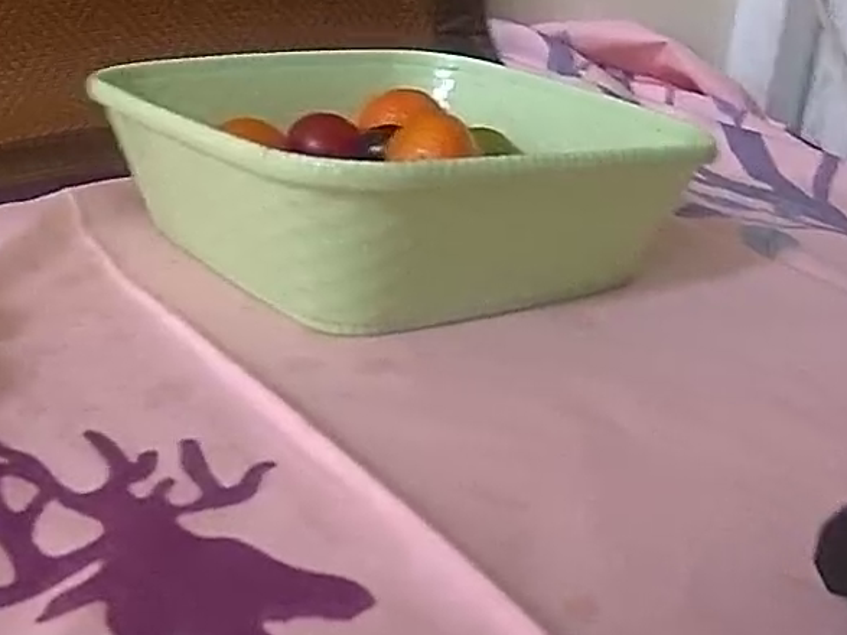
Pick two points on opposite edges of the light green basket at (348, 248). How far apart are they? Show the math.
Actual size ≈ 17.8 cm
Edge pixels: (143, 197), (684, 185)
Size in the image = √((684 − 143)² + (197 − 185)²) = 541 px
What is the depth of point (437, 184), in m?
0.267
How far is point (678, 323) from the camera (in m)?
0.333
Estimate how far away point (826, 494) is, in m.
0.252
